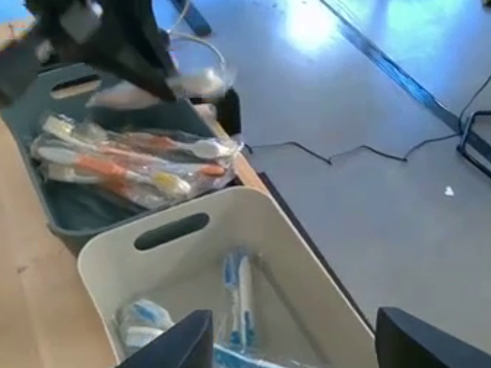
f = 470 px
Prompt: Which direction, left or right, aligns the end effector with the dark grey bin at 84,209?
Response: To line up with the dark grey bin at 84,209, the gripper must shift left.

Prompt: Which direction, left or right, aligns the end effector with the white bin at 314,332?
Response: To line up with the white bin at 314,332, the gripper must shift right.

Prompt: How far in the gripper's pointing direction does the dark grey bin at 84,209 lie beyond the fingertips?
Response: For the fingertips to be even with the dark grey bin at 84,209, the arm must advance 31.0 cm.

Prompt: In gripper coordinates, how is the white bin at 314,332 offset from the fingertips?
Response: The TCP reaches the white bin at 314,332 after a tool-frame translation of 2.9 cm to the right, 12.0 cm down and 19.5 cm forward.

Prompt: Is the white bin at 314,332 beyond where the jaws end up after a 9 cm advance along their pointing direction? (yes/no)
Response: Yes.

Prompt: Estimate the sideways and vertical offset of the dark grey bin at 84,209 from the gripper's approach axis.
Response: To line the gripper up with the dark grey bin at 84,209 in its own frame, it should move 16.7 cm to the left and 6.4 cm down.

